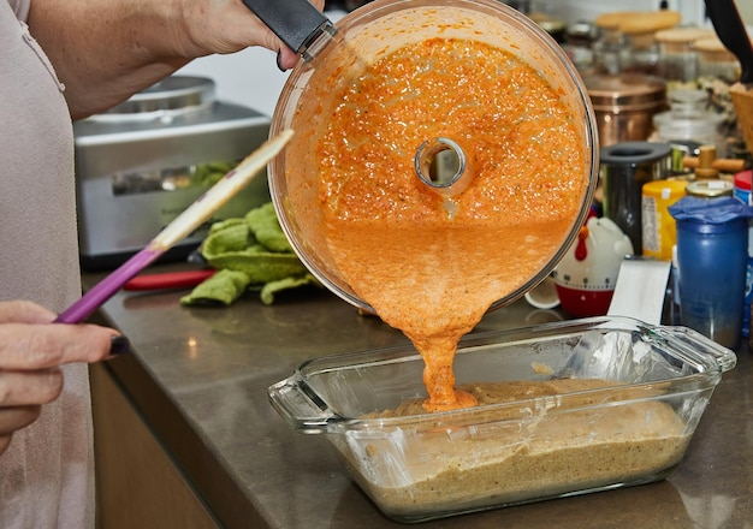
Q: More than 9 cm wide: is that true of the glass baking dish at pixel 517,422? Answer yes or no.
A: Yes.
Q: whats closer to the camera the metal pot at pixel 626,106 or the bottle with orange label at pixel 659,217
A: The bottle with orange label.
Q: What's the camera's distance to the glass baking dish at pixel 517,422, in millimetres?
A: 1220 mm.
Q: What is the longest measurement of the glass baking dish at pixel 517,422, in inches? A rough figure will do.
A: 12 in.
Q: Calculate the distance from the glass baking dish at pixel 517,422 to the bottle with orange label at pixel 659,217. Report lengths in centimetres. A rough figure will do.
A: 41 cm.
